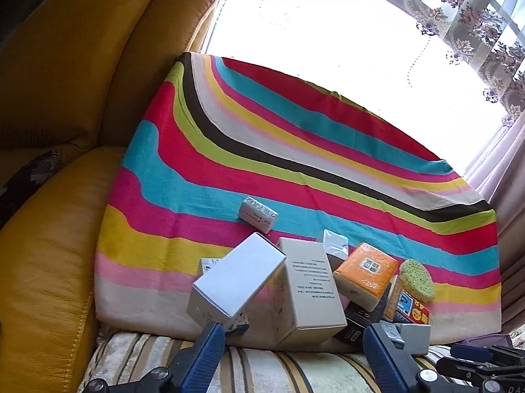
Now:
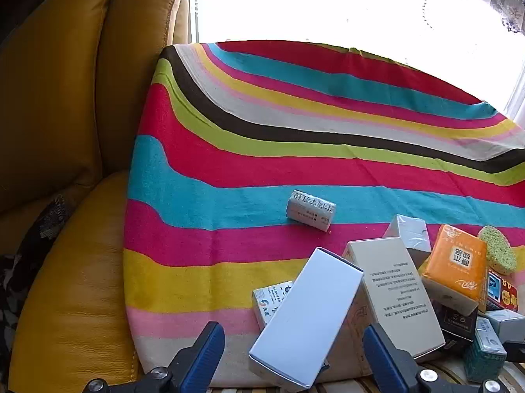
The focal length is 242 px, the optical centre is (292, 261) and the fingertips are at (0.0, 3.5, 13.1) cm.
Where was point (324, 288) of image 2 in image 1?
[254, 257]
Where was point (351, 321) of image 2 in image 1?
[272, 297]
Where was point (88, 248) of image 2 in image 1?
[70, 198]
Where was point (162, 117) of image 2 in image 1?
[164, 111]
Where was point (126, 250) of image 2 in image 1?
[108, 206]
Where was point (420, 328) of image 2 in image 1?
[325, 308]
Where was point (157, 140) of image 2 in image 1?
[156, 128]
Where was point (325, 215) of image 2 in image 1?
[268, 219]
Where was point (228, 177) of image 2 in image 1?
[197, 175]
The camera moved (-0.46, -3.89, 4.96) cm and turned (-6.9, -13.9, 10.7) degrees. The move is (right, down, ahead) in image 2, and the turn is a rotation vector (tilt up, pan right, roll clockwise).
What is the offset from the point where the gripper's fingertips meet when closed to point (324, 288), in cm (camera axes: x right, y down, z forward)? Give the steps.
Match in image 1: (254, 257)
Lens distortion: small
Corrected for the turn = (254, 257) rotated by (6.9, 13.9, -10.7) degrees = (310, 230)
Disparity in y = 230 - 288 = -58 px
Pixels from centre = 230 - 261 = -31 px
Depth = (focal length * move down - pixels from centre * move ahead) / disparity = (242 * (-3.89) - (-31) * 4.96) / (-58) = (-941.38 - (-153.76)) / (-58) = -787.62 / (-58) = 13.6 cm
Right of the camera = (x - centre x) * depth / focal length = (324 - 292) * 13.6 / 242 = 1.8 cm
Down from the camera = (y - centre y) * depth / focal length = (288 - 261) * 13.6 / 242 = 1.5 cm
From the fingertips = (right, down, depth) - fingertips = (1.8, 1.5, 13.6) - (0.0, 3.5, 13.1) = (1.8, -2.0, 0.5) cm
Would the fingertips close on that exact spot? maybe
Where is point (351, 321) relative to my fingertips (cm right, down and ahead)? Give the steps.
Match in image 1: (272, 297)
Lens distortion: small
Corrected for the turn = (272, 297) rotated by (6.9, 13.9, -10.7) degrees = (335, 265)
Disparity in y = 265 - 321 = -56 px
Pixels from centre = 265 - 261 = 4 px
Depth = (focal length * move down - pixels from centre * move ahead) / disparity = (242 * (-3.89) - 4 * 4.96) / (-56) = (-941.38 - 19.84) / (-56) = -961.22 / (-56) = 17.2 cm
Right of the camera: about 4.3 cm
Down from the camera: about 4.4 cm
From the fingertips = (right, down, depth) - fingertips = (4.3, 4.4, 17.2) - (0.0, 3.5, 13.1) = (4.3, 0.9, 4.1) cm
Would the fingertips close on that exact spot? no
